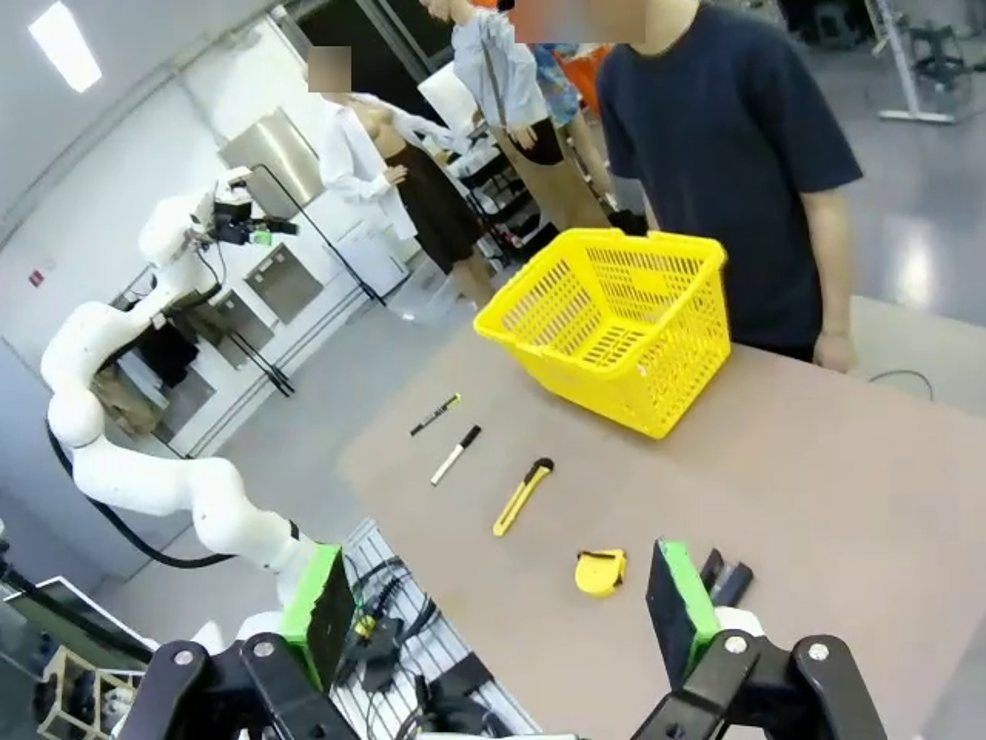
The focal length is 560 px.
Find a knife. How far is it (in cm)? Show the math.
Position in the image: (523, 497)
Edge pixels: (493, 533), (549, 458)
Size in pixels = √((549 - 493)² + (533 - 458)²) = 94 px
Actual size ≈ 14.5 cm
Depth = focal length · actual size / size in pixels = 560 · 14.5 / 94 = 86.4 cm
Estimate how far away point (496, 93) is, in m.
1.928
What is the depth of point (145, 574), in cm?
354.8
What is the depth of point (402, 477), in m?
1.063
